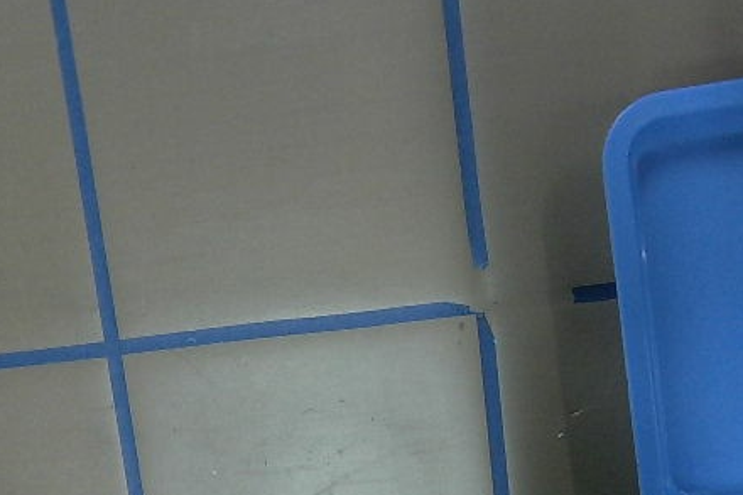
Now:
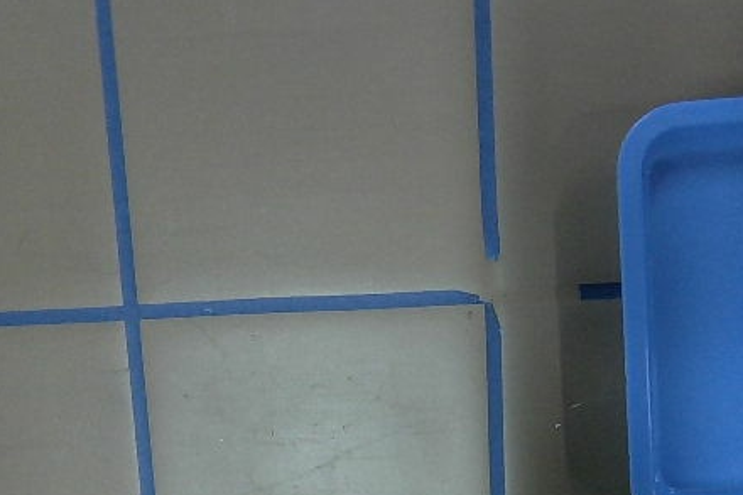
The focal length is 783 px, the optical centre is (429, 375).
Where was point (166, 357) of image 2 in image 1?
[151, 391]
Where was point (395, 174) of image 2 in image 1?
[374, 187]
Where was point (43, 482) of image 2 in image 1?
out of view
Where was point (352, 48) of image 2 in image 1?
[320, 60]
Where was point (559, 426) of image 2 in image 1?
[562, 436]
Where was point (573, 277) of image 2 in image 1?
[565, 281]
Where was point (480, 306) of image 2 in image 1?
[471, 317]
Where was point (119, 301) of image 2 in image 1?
[99, 337]
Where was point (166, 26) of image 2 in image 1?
[129, 52]
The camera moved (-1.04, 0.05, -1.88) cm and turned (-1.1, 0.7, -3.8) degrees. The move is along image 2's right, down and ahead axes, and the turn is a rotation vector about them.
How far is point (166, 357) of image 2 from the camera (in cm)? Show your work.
Match in image 1: (151, 391)
Lens distortion: small
With the camera's turn undone = (151, 391) rotated by (1.1, -0.7, 3.8) degrees = (140, 357)
Parallax in x = 140 − 166 = -26 px
Pixels from centre = 140 − 429 = -289 px
Depth = (focal length × move right − pixels from centre × move ahead) / parallax = (783 × (-1.04) − (-289) × (-1.88)) / (-26) = (-814.32 − 543.32) / (-26) = -1357.64 / (-26) = 52.2 cm
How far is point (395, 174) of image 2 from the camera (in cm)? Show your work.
Match in image 1: (374, 187)
Lens distortion: small
With the camera's turn undone = (374, 187) rotated by (1.1, -0.7, 3.8) degrees = (377, 167)
Parallax in x = 377 − 395 = -18 px
Pixels from centre = 377 − 429 = -52 px
Depth = (focal length × move right − pixels from centre × move ahead) / parallax = (783 × (-1.04) − (-52) × (-1.88)) / (-18) = (-814.32 − 97.76) / (-18) = -912.08 / (-18) = 50.7 cm
